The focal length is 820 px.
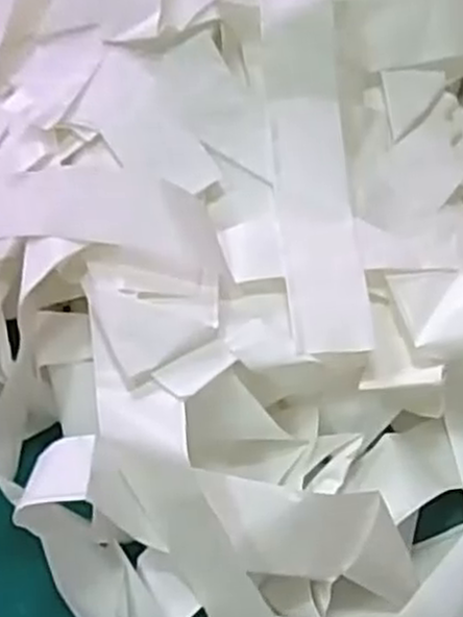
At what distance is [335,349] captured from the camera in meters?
0.44

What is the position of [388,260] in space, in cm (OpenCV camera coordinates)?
(9.1, -2.8, 47.8)

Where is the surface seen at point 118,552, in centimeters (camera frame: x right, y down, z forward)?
(-5.9, 12.7, 42.2)

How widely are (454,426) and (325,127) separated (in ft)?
0.66

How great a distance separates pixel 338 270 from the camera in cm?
46.7

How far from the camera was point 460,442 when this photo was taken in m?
0.47

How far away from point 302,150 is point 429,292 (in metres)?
0.12

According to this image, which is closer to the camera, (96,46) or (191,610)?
(191,610)

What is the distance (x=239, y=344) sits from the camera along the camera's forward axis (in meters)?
0.44

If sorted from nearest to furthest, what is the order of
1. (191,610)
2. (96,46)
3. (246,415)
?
(191,610) < (246,415) < (96,46)

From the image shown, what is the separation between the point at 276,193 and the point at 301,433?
0.15 metres

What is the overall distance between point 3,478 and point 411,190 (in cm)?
29.6

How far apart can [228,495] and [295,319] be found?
10.3 cm

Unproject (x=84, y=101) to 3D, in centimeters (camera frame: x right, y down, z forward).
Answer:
(-8.6, -12.2, 54.7)

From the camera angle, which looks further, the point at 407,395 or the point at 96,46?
the point at 96,46

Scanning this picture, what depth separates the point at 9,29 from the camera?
0.61 meters

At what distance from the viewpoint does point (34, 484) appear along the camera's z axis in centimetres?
40.9

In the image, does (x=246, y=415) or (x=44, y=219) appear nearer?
(x=246, y=415)

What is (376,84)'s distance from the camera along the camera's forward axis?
565 millimetres

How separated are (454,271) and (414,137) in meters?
0.12

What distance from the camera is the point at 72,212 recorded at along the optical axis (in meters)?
0.50

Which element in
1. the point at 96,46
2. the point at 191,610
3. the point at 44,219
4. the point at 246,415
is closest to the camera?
the point at 191,610

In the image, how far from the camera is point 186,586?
1.336 feet
